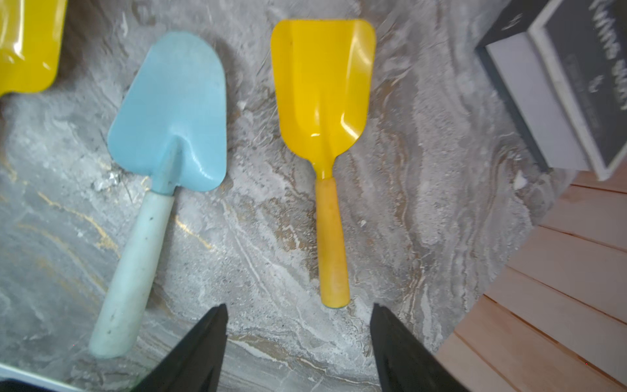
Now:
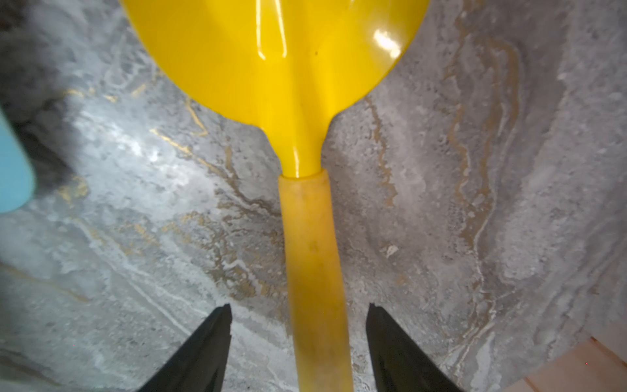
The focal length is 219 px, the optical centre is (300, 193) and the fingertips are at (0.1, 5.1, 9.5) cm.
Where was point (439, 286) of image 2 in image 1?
[389, 247]
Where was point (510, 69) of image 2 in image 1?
[400, 141]
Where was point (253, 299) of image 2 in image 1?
[294, 251]
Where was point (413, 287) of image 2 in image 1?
[376, 247]
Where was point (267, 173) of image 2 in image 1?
[308, 180]
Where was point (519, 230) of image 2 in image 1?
[422, 214]
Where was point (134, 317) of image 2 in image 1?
[231, 261]
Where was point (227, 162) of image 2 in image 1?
[292, 174]
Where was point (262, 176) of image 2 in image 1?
[305, 181]
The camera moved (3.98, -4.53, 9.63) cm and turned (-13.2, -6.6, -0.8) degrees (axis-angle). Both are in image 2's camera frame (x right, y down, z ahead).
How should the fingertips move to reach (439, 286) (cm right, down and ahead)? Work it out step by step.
In image 1: (389, 247)
Lens distortion: small
Without the rotation = (389, 247) rotated by (13.2, 6.6, 0.8) degrees = (416, 198)
Disparity in y = 198 - 286 = -88 px
Pixels from centre = 198 - 193 = 5 px
Depth = (focal length * move down - pixels from centre * move ahead) / disparity = (219 * (-4.53) - 5 * 9.63) / (-88) = (-992.07 - 48.15) / (-88) = -1040.22 / (-88) = 11.8 cm
Right of the camera ~ 7.5 cm
Down from the camera ~ 4.7 cm
From the fingertips = (right, down, depth) - fingertips = (7.5, 4.7, 11.8) - (0.1, 5.1, 9.5) = (7.4, -0.4, 2.3) cm
Between the fingers? no
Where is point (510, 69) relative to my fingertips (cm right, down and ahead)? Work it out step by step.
In image 1: (400, 141)
Lens distortion: small
Without the rotation = (400, 141) rotated by (13.2, 6.6, 0.8) degrees = (445, 80)
Disparity in x = 445 - 510 = -65 px
Pixels from centre = 445 - 300 = 145 px
Depth = (focal length * move right - pixels from centre * move ahead) / disparity = (219 * 3.98 - 145 * 9.63) / (-65) = (871.62 - 1396.35) / (-65) = -524.73 / (-65) = 8.1 cm
Right of the camera ~ 7.8 cm
Down from the camera ~ -4.3 cm
From the fingertips = (right, down, depth) - fingertips = (7.8, -4.3, 8.1) - (0.1, 5.1, 9.5) = (7.7, -9.4, -1.4) cm
Between the fingers? no
